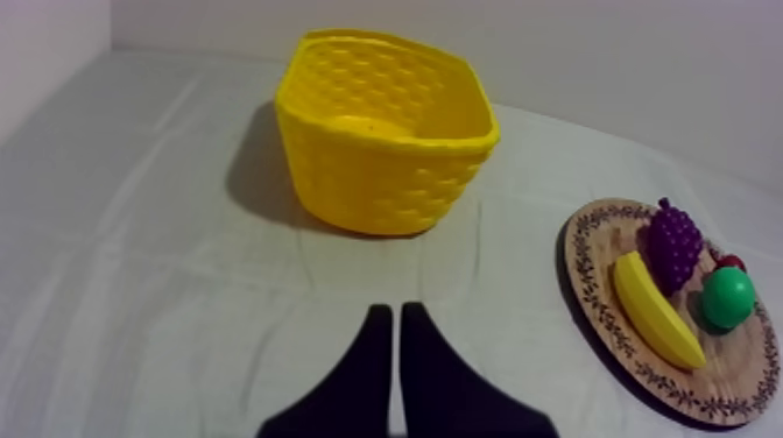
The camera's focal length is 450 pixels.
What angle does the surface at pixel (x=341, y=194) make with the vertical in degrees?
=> 9
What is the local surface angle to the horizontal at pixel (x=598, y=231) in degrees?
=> 6
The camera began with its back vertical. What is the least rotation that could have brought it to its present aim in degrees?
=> 41
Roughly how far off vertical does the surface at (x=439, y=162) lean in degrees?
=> 8
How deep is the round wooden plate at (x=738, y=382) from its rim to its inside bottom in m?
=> 0.012
